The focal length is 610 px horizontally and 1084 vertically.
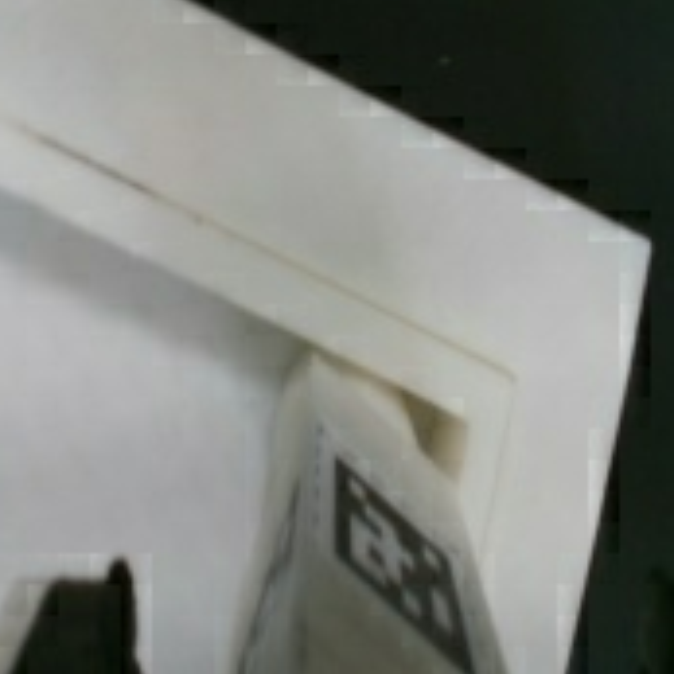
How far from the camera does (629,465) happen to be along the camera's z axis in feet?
0.494

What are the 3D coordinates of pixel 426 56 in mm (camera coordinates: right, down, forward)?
(20, -36, 138)

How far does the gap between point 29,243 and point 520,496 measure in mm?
111

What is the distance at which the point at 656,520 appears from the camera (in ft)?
0.500

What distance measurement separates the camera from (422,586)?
8.6cm

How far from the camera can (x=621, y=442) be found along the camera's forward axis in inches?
5.90

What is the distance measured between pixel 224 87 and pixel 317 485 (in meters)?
0.049

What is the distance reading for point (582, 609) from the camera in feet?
0.509

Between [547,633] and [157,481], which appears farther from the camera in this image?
[157,481]

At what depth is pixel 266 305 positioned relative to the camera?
116 millimetres

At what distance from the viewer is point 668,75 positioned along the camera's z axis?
0.456 feet

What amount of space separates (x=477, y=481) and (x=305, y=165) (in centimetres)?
4.8

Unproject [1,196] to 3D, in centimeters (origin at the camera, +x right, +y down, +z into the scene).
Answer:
(-7.5, -1.8, 13.8)

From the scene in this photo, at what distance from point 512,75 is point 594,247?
34 mm

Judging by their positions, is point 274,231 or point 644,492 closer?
point 274,231

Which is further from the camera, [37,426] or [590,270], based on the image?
[37,426]

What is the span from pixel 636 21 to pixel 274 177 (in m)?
0.086

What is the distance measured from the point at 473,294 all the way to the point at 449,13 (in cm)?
4.2

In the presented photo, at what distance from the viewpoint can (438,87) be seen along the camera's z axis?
0.139 m

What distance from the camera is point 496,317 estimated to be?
4.63 inches

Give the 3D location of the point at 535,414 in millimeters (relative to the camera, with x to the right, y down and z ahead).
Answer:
(39, 9, 120)
